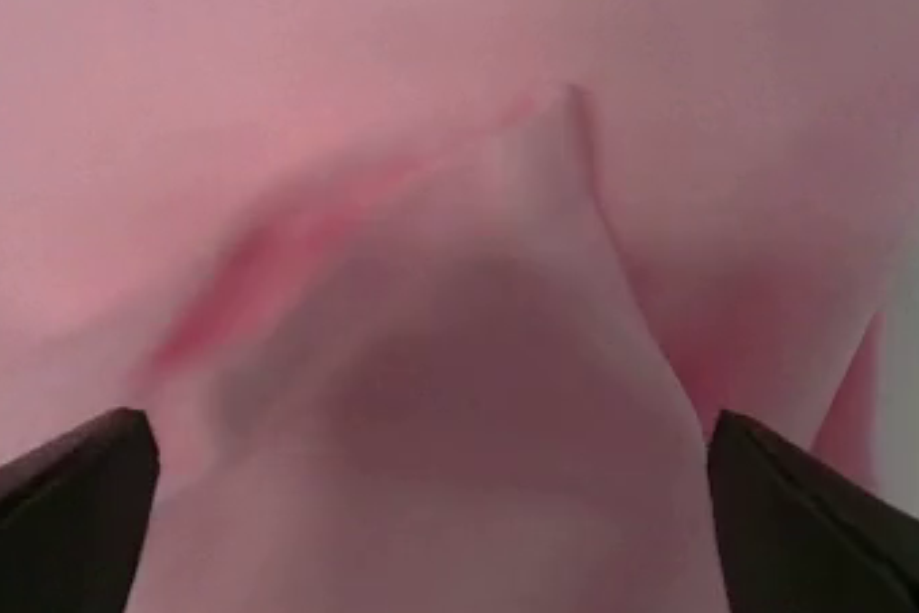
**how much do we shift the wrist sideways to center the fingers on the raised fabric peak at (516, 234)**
0.5 inches right.

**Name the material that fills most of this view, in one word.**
Fabric

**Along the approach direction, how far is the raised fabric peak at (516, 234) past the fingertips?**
About 1.7 inches.

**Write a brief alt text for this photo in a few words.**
Dark gripper jaws at rumpled pink cloth

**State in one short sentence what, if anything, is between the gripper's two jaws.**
A fold of pink cloth is between the jaws.

